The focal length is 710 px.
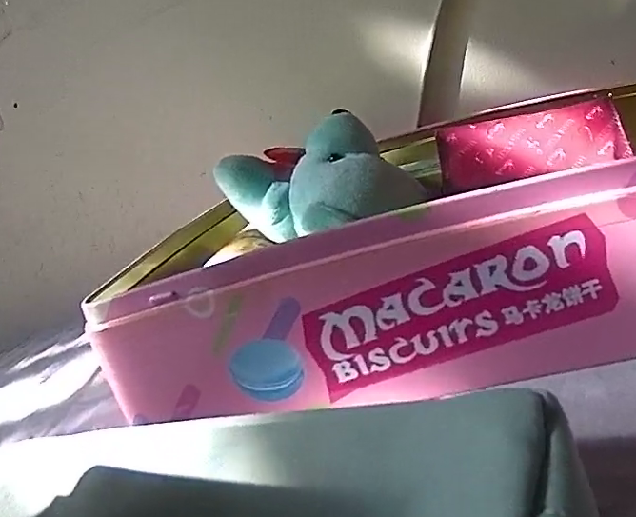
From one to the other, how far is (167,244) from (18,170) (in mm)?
361

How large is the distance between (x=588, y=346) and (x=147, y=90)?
0.481 meters

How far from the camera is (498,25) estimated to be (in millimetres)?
528

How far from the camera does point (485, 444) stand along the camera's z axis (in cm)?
13.1

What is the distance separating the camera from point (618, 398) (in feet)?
0.705

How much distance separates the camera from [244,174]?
37.5 centimetres

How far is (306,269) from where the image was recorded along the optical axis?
0.826ft

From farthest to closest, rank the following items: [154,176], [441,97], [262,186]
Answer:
[154,176] > [441,97] > [262,186]

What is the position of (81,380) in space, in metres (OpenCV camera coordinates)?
(-0.159, 0.074, 0.452)

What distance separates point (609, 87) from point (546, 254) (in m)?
0.356

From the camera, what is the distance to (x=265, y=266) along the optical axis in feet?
0.842

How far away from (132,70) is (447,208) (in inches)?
17.80

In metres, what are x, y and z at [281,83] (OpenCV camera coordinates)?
(-0.033, -0.147, 0.583)

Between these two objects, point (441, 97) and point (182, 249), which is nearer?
point (182, 249)

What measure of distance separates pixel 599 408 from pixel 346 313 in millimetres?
95

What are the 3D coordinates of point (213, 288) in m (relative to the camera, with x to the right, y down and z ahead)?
(-0.039, 0.011, 0.265)

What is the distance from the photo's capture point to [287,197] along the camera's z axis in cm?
35.9

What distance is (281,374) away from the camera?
26.9 centimetres

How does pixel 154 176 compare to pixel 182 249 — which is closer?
pixel 182 249

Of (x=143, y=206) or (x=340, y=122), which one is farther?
(x=143, y=206)

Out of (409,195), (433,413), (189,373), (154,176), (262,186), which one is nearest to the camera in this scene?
(433,413)

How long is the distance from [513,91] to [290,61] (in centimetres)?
18.0

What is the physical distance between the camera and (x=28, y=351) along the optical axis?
2.028 ft
